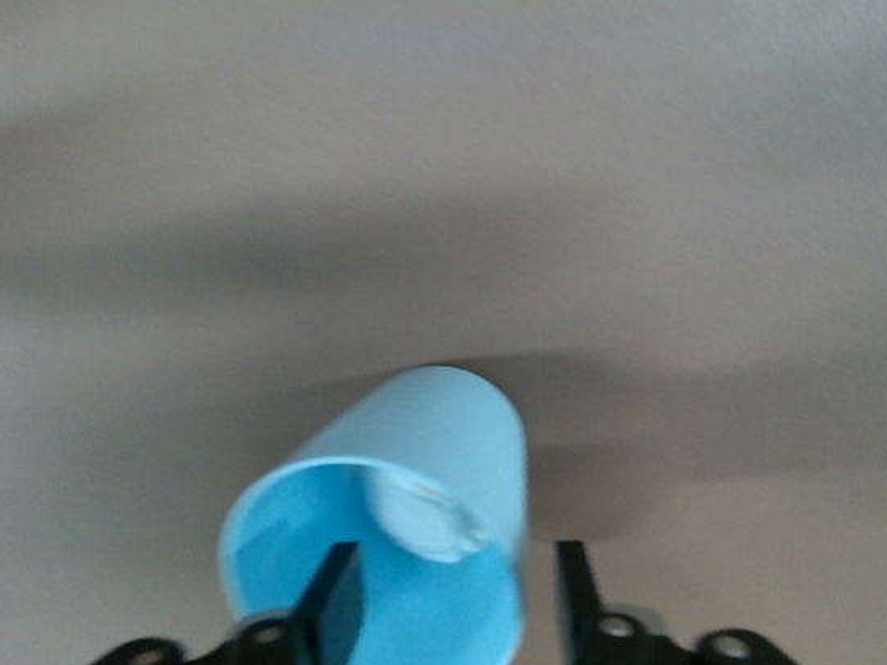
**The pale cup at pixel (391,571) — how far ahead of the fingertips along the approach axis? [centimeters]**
2 cm

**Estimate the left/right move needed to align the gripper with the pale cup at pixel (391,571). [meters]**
left: 0.02 m

